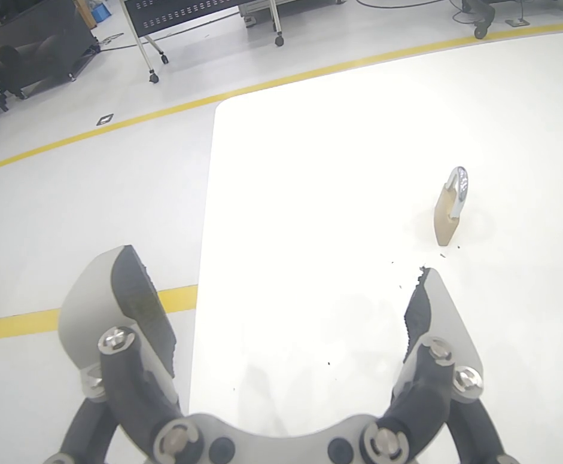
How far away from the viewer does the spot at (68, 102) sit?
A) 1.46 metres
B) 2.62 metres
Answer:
B)
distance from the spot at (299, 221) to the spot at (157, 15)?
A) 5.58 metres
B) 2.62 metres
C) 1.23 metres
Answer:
B)
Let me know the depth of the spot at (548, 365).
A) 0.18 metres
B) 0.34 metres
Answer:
A)
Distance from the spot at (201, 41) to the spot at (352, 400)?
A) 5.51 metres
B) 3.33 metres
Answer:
B)
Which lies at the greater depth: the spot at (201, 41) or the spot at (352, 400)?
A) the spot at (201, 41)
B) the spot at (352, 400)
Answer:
A)
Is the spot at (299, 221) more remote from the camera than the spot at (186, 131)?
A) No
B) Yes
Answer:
A)
